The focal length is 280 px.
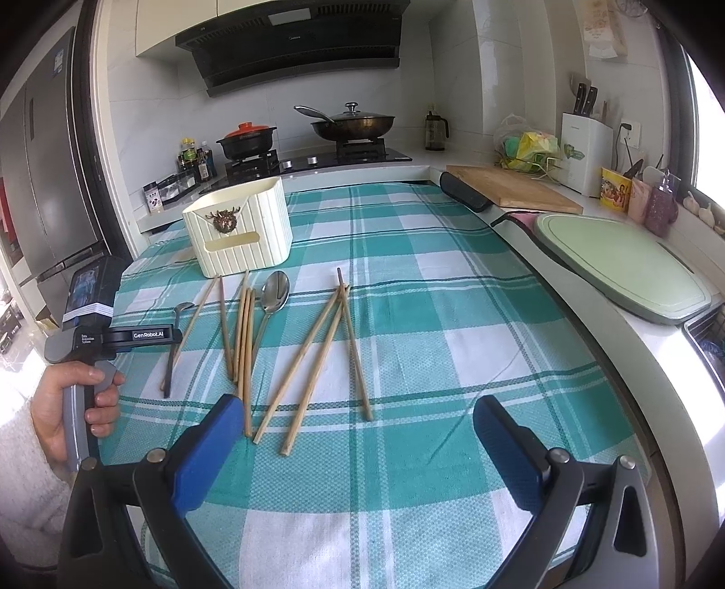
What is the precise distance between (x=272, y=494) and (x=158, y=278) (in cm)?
49.4

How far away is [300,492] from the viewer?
0.561ft

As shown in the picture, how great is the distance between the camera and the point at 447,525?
142 mm

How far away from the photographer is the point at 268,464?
189mm

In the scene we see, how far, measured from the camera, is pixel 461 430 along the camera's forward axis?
0.20 meters

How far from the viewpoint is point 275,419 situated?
22.3cm

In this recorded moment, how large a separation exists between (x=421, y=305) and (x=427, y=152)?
0.99 metres

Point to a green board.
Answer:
(621,263)

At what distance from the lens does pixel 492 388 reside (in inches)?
8.91

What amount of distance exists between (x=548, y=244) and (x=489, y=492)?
0.30 m

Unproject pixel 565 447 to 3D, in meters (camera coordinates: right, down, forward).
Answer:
(0.174, 0.112, 0.164)

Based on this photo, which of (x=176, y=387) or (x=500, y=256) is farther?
(x=500, y=256)

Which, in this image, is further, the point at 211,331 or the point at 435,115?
the point at 435,115

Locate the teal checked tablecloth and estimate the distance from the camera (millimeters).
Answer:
(431,272), 381 millimeters

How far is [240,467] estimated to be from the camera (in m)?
0.19

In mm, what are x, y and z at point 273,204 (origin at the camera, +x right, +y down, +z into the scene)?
(-127, -164, 383)

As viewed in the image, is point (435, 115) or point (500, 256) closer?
point (500, 256)

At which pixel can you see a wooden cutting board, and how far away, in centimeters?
(512,190), 44.6 centimeters

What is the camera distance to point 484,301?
320 millimetres

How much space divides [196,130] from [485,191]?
1378 mm
